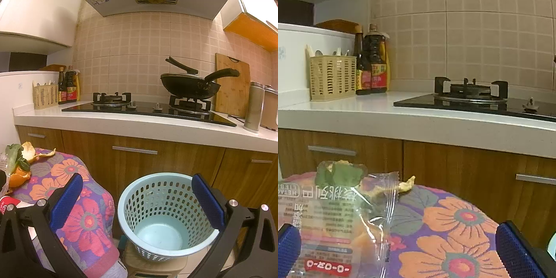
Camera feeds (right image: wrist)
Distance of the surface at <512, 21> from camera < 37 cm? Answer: No
